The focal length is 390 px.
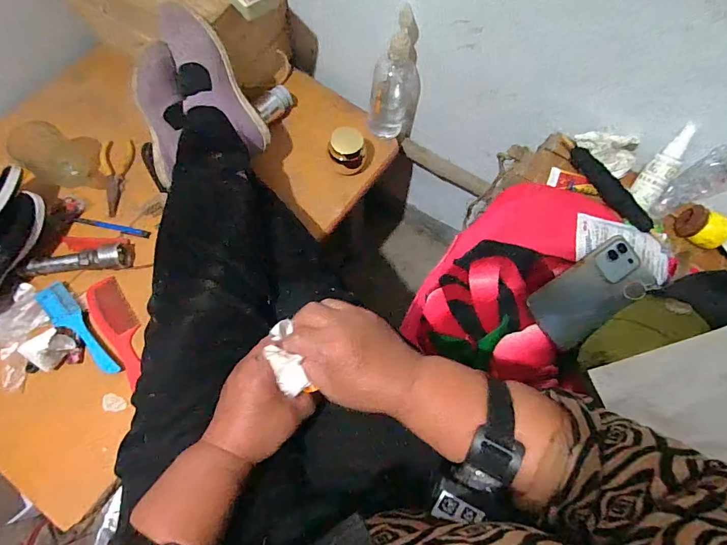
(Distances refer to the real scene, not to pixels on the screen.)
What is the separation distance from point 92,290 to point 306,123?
0.479 metres

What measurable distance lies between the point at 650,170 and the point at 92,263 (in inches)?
32.57

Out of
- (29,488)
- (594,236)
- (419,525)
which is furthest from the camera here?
(29,488)

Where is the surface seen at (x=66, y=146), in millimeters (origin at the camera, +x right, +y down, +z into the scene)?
(-509, -217, 668)

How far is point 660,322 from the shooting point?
16.21 inches

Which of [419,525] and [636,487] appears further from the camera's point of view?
[419,525]

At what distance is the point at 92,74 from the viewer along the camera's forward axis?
0.783 m

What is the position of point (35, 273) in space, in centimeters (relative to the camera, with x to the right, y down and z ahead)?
(-52.5, 0.1, 62.5)

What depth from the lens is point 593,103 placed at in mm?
545

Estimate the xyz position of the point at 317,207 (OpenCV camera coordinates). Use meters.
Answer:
(-0.082, -0.117, 0.699)

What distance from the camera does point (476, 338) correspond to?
496mm

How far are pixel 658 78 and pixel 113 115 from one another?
0.959m

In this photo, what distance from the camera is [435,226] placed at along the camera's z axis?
1085mm

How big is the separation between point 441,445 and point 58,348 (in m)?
0.582

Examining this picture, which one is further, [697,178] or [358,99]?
[358,99]

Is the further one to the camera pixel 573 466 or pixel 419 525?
pixel 419 525

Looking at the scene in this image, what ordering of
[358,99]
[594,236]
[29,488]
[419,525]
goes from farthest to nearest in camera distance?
[358,99], [29,488], [594,236], [419,525]

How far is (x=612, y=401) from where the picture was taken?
0.388 metres

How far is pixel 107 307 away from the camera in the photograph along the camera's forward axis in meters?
0.633

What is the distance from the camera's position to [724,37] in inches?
15.67

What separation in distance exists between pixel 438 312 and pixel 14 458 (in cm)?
64.2

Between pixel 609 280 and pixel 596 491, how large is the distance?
295 mm

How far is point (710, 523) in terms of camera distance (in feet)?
0.730
